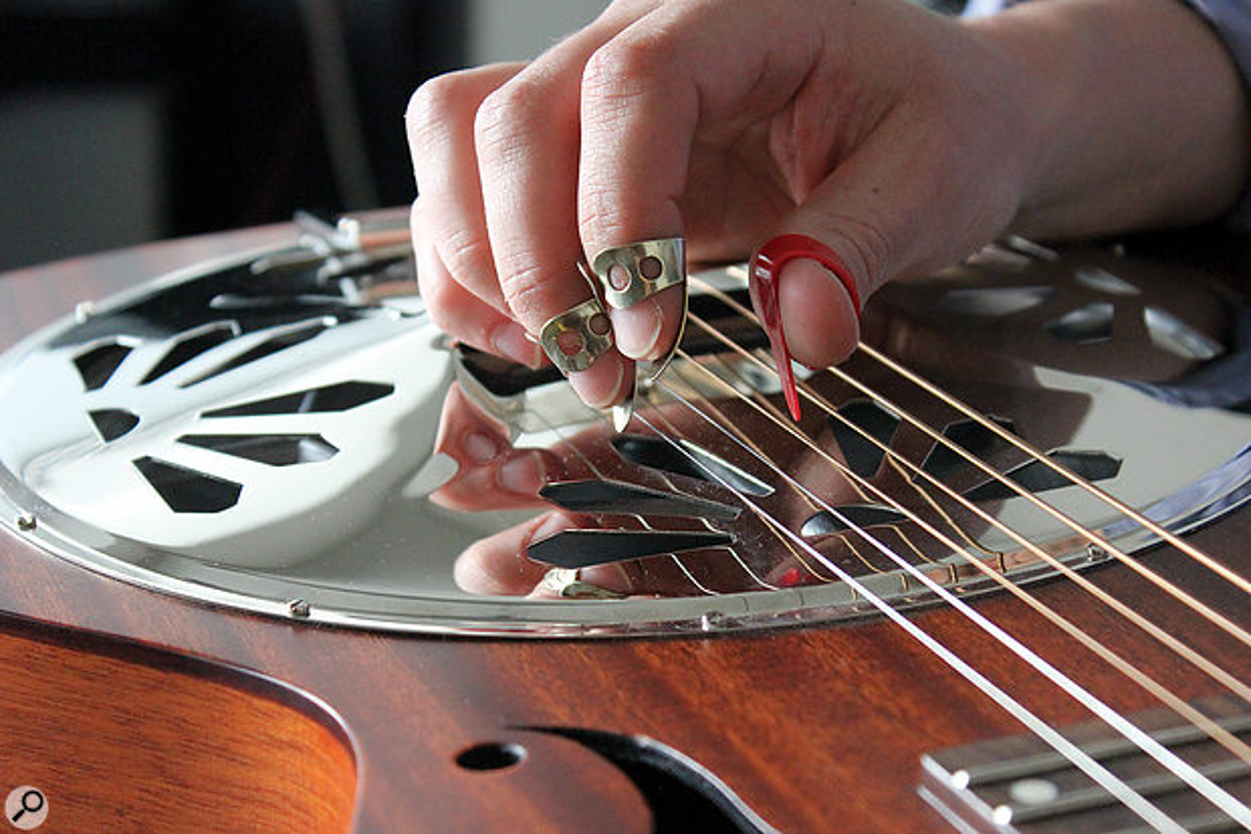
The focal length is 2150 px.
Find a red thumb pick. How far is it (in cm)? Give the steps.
Position in the image: (769, 301)
Edge pixels: (793, 235), (795, 421)
Size in the image = √((795 − 793)² + (421 − 235)²) = 186 px
Actual size ≈ 3.6 cm
Distance from the camera = focal length × actual size / size in the image = 2150 × 3.6 / 186 = 41.6 cm
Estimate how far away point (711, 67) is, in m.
0.433
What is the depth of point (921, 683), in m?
0.346
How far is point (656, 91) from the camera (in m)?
0.420
